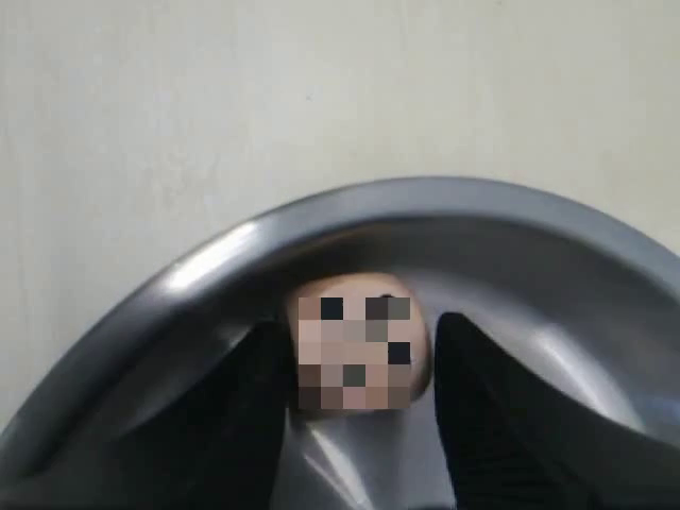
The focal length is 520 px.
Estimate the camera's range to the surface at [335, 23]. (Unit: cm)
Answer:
16.4
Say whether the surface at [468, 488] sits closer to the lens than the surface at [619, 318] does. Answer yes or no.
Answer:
yes
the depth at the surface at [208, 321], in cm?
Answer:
10.8
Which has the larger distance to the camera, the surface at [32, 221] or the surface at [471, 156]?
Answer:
surface at [471, 156]
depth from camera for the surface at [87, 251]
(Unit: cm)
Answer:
13.1
